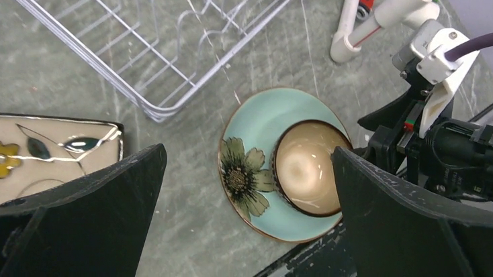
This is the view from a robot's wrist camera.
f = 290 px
(1) Would rotating the camera to the left push the cream floral square plate at (x=38, y=151) further from the centre of view?
Solution: no
(2) Panning which way, right or left, would bring the cream floral square plate at (x=38, y=151) through the centre of the view before it exits?
Solution: left
